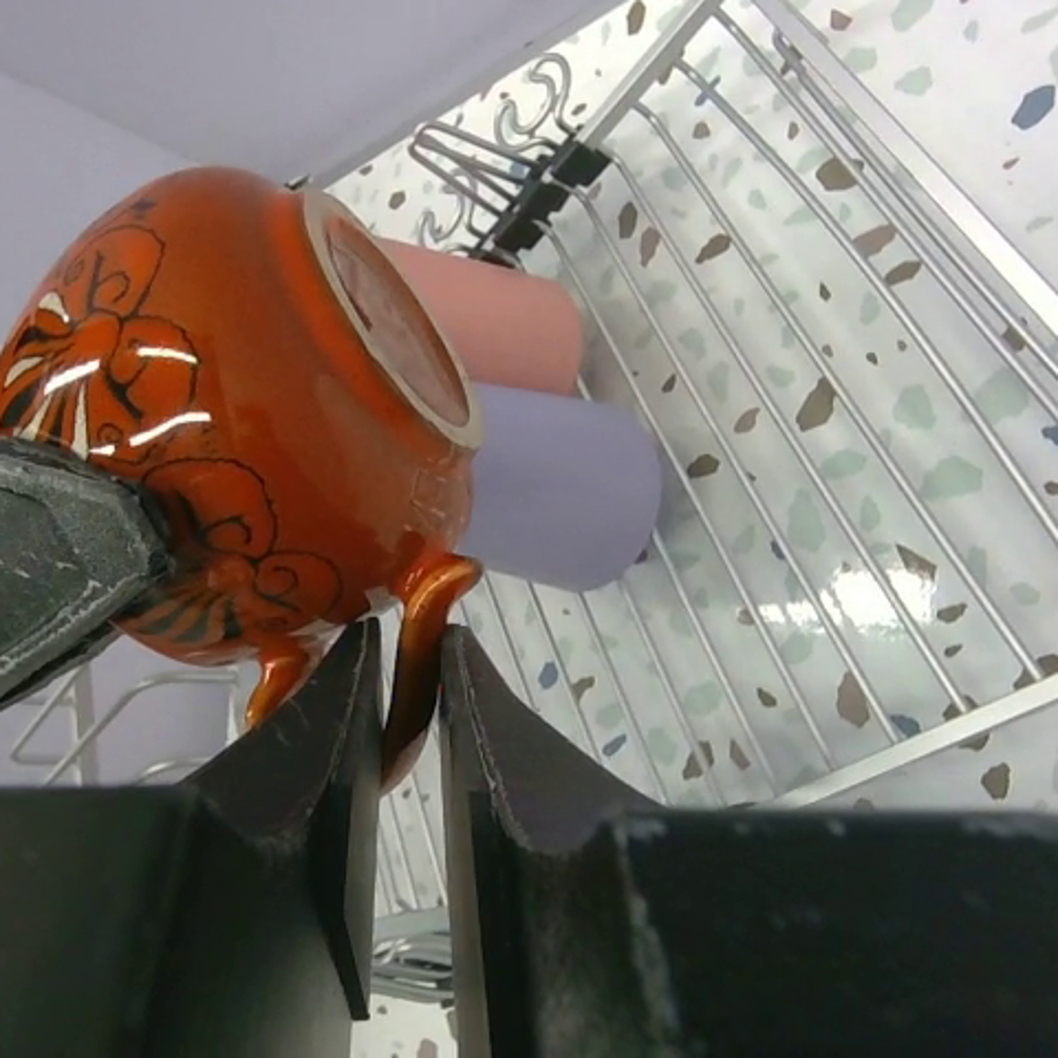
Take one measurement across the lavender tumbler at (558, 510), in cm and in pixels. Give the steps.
Physical span ≈ 7.6 cm
Endpoints: (548, 582), (574, 399)
Span in the image = sqrt((574 - 548)^2 + (582 - 399)^2) = 185 px
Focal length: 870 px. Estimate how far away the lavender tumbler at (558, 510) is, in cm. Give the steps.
Depth = focal length * physical span / span in the image = 870 * 7.6 / 185 = 35.7 cm
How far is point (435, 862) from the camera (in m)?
0.505
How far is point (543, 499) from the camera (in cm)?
32.7
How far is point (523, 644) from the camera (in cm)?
47.6
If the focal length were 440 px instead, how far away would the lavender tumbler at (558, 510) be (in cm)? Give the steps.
Depth = focal length * physical span / span in the image = 440 * 7.6 / 185 = 18.1 cm
